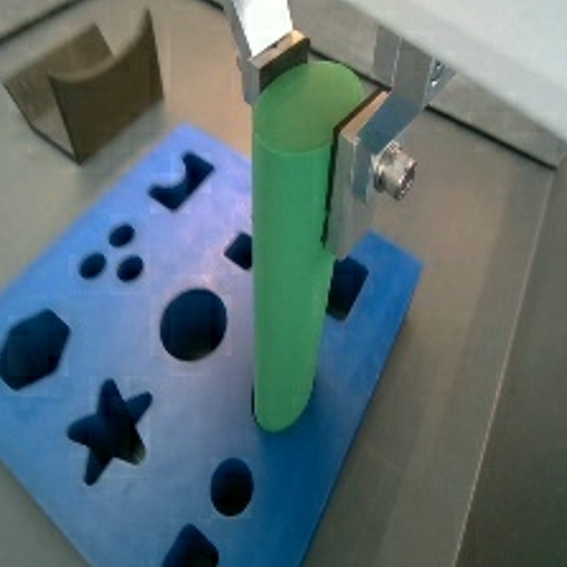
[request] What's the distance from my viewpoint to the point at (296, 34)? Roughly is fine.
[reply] about 0.13 meters
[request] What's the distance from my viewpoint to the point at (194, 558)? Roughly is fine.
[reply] about 0.22 meters
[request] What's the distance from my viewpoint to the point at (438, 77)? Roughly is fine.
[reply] about 0.09 meters
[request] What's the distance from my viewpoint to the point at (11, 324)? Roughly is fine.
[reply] about 0.25 meters
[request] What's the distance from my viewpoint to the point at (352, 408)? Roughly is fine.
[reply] about 0.23 meters
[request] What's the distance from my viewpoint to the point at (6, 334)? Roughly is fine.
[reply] about 0.25 meters
